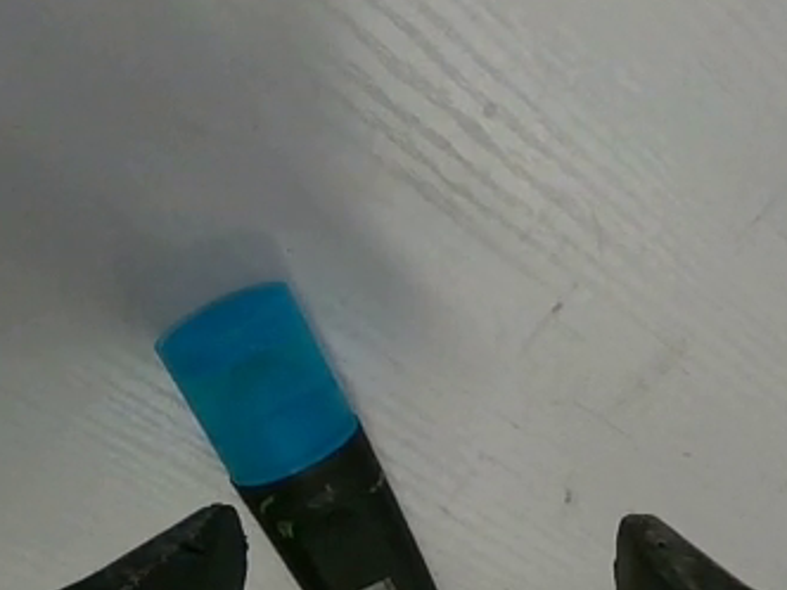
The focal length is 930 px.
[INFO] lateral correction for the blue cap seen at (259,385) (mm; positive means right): -31
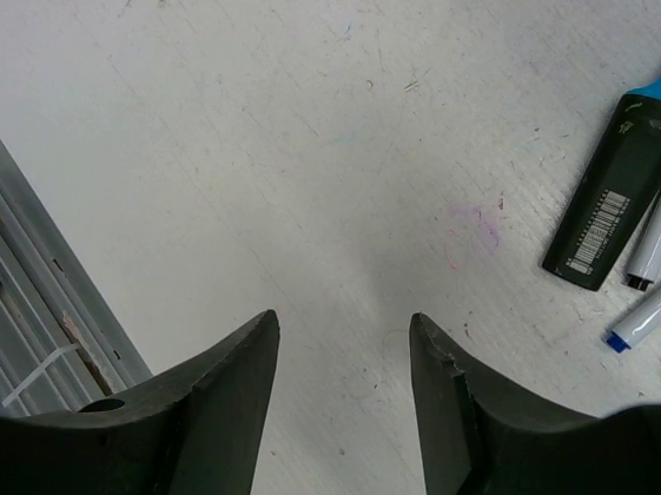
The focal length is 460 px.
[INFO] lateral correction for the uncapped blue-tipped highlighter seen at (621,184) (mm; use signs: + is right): 104
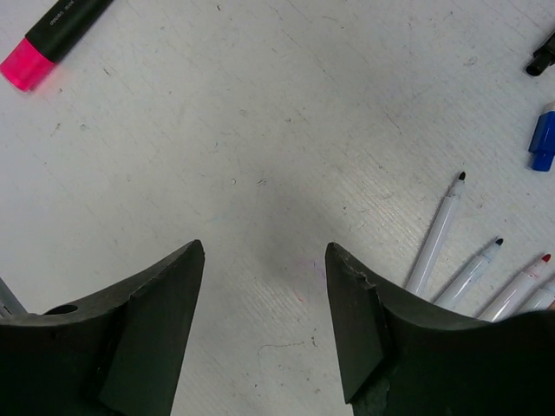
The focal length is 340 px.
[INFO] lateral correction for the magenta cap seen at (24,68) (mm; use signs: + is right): -179
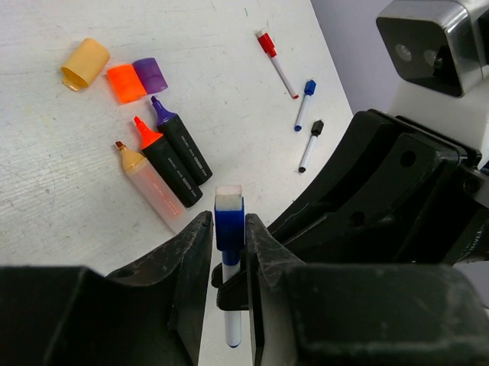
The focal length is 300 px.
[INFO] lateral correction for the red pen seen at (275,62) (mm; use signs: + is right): 57
